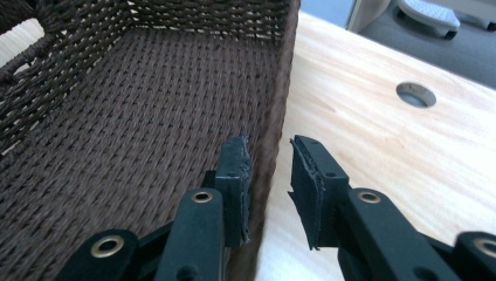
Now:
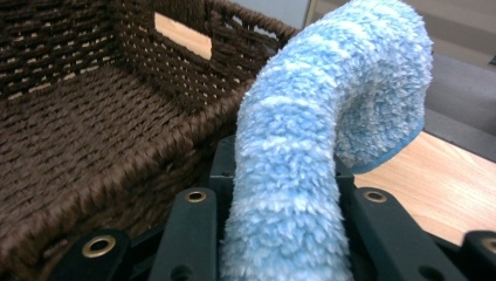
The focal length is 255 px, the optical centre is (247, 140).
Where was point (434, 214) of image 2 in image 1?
[480, 139]
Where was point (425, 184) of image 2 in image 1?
[474, 119]
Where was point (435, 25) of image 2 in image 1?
out of view
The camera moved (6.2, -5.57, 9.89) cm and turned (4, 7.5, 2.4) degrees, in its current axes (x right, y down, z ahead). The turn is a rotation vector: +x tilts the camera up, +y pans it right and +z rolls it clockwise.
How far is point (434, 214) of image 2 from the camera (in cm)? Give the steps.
In image 1: (480, 139)
Lens distortion: small
Without the rotation = (480, 139) rotated by (-4, -7.5, -2.4) degrees = (425, 148)
Parallax in y = 148 - 214 = -66 px
Pixels from centre = 148 - 140 = 8 px
Depth = (focal length * move down - pixels from centre * move ahead) / parallax = (255 * (-5.57) - 8 * 9.89) / (-66) = (-1420.35 - 79.12) / (-66) = -1499.47 / (-66) = 22.7 cm
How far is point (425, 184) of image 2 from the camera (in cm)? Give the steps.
In image 1: (474, 119)
Lens distortion: small
Without the rotation = (474, 119) rotated by (-4, -7.5, -2.4) degrees = (419, 130)
Parallax in y = 130 - 184 = -54 px
Pixels from centre = 130 - 140 = -10 px
Depth = (focal length * move down - pixels from centre * move ahead) / parallax = (255 * (-5.57) - (-10) * 9.89) / (-54) = (-1420.35 - (-98.9)) / (-54) = -1321.45 / (-54) = 24.5 cm
